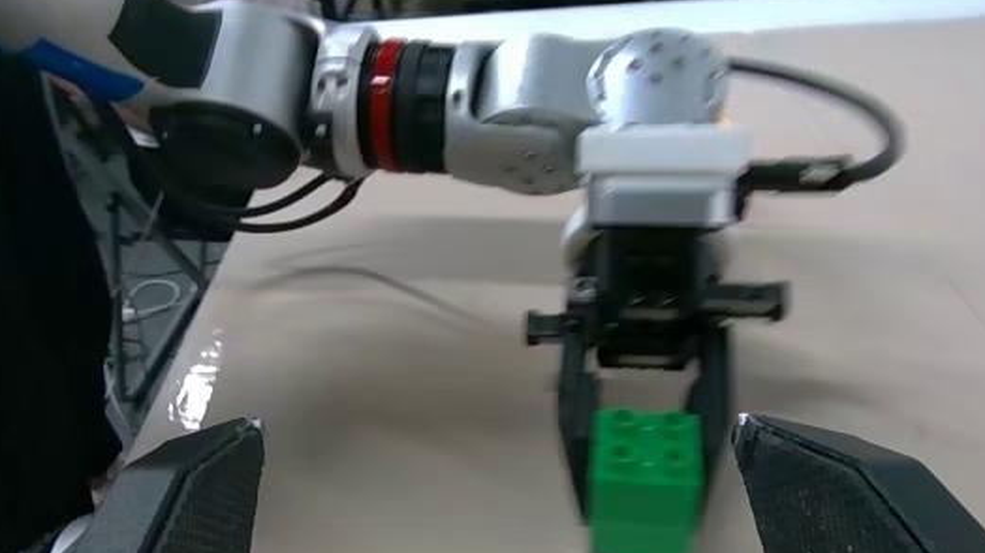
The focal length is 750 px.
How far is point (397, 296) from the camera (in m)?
0.385
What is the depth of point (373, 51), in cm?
32.0
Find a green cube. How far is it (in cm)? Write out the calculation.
Pixel: (645, 467)
Endpoints: (588, 482), (701, 490)
Size in the image = √((701 - 588)² + (490 - 482)²) = 113 px
Actual size ≈ 3.3 cm
Distance = focal length · actual size / size in the image = 750 · 3.3 / 113 = 21.9 cm
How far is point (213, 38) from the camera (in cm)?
30.3
